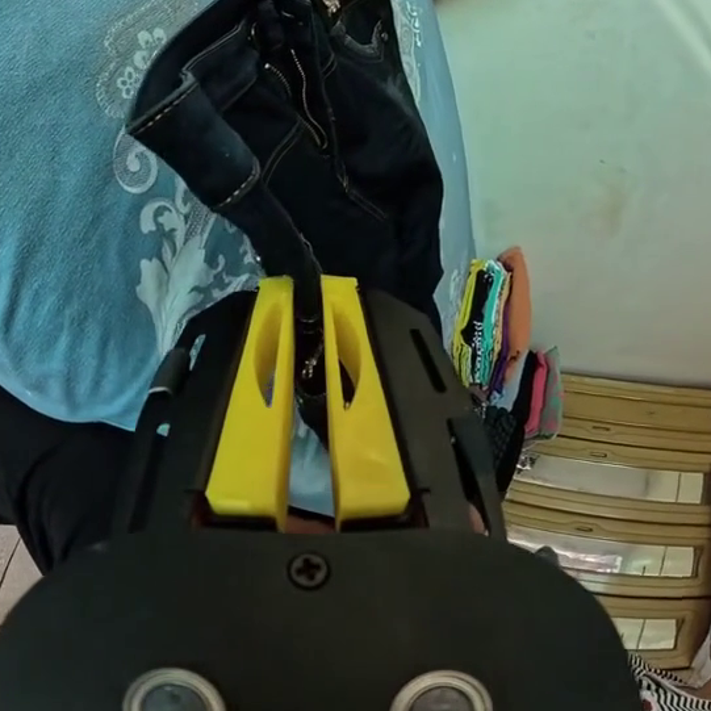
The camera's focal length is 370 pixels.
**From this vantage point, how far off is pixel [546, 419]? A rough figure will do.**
about 66 in

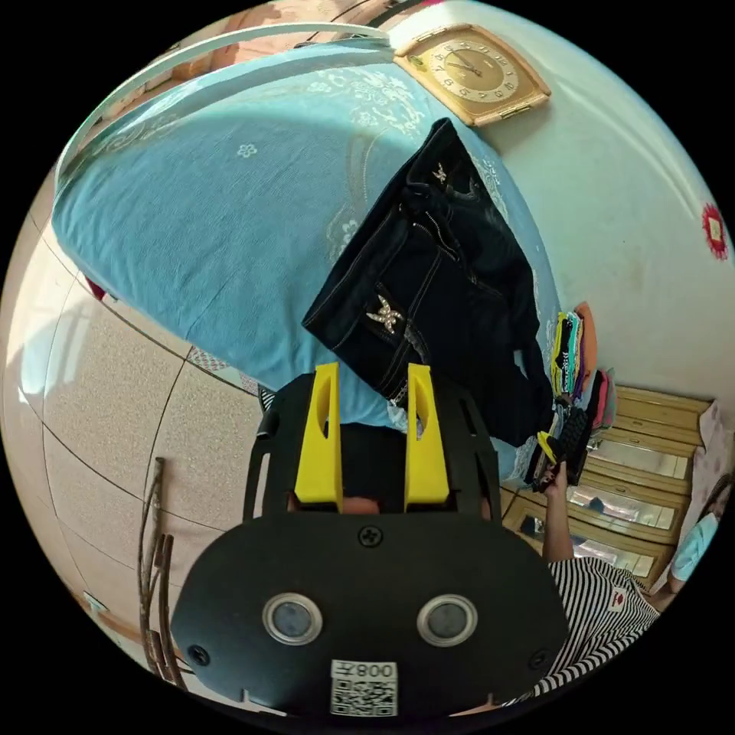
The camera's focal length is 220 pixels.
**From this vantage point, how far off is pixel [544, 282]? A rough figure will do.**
about 30 in

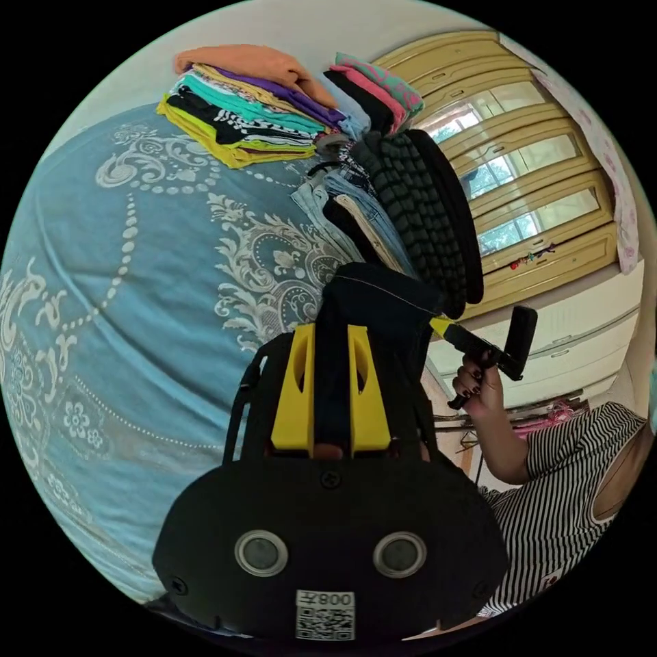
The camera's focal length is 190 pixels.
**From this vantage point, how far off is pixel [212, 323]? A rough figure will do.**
about 8 in

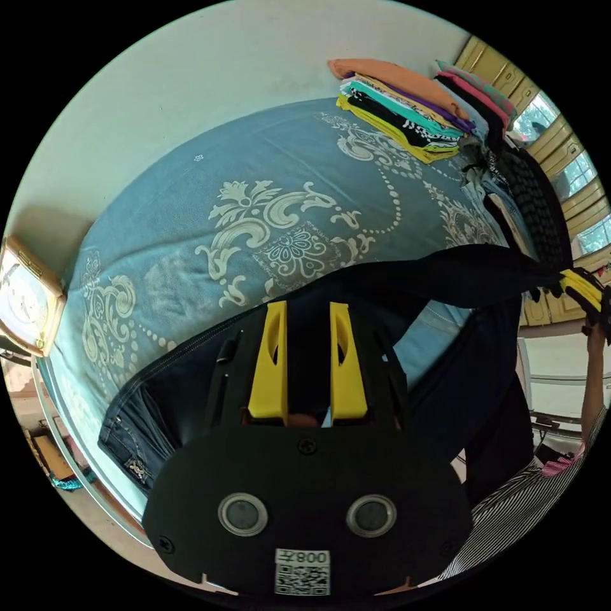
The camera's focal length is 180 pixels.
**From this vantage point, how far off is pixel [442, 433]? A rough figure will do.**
about 10 in

